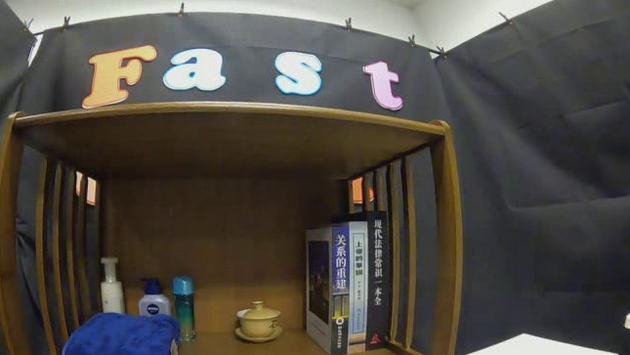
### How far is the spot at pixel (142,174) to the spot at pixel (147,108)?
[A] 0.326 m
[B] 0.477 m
A

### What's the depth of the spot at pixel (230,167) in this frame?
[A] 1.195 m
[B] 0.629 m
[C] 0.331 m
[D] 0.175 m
B

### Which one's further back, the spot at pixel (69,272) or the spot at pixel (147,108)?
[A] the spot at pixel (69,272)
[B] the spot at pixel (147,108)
A

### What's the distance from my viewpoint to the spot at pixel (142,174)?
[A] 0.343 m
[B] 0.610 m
B

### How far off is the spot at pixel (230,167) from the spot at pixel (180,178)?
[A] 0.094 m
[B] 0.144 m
B

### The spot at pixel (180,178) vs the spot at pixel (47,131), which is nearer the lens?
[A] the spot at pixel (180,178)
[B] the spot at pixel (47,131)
B

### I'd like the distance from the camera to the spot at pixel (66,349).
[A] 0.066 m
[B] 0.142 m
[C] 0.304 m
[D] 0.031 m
C

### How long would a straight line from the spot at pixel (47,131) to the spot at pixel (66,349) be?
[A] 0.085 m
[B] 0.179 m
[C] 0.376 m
C

